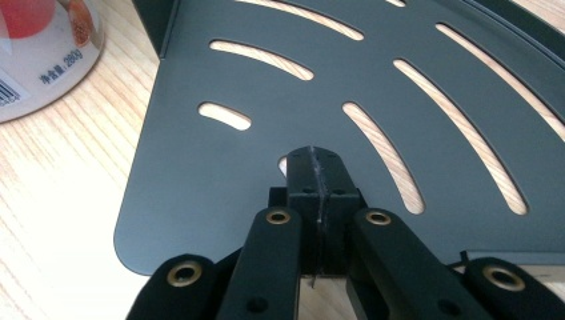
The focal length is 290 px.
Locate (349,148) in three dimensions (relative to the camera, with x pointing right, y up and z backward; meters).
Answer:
(0.029, 0.005, -0.123)

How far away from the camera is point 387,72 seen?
0.143 metres

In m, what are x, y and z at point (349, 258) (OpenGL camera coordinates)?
(0.019, -0.026, -0.078)

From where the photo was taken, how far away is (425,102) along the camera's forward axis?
0.135 metres

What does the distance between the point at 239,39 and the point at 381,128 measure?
86 mm

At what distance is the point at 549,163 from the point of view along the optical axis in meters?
0.121

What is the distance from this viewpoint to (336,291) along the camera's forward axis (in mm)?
82

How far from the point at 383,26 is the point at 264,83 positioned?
77mm

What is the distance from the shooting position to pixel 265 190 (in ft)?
0.347

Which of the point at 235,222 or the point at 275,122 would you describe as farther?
the point at 275,122

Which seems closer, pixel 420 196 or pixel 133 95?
pixel 420 196

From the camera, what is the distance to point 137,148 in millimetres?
121

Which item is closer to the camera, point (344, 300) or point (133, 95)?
point (344, 300)

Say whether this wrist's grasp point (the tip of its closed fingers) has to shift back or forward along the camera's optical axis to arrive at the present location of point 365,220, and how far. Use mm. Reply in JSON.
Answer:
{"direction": "back", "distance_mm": 40}

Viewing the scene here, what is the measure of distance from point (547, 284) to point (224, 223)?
104mm

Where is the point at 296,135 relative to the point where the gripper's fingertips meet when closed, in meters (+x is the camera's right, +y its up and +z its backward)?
(-0.002, 0.019, -0.013)

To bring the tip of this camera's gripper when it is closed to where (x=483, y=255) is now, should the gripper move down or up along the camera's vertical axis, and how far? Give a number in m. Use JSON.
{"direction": "down", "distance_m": 0.020}

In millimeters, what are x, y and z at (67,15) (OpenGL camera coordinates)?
(-90, 61, -121)

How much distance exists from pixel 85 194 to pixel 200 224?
0.048 m

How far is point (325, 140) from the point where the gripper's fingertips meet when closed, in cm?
2.3

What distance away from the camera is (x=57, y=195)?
112 millimetres

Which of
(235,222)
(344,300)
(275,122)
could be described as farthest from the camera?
(275,122)

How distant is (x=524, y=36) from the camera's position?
0.151m

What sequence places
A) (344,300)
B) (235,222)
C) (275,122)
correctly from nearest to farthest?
1. (344,300)
2. (235,222)
3. (275,122)

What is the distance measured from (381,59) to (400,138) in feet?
0.154

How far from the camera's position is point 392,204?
10.9cm

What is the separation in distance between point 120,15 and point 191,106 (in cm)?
8.1
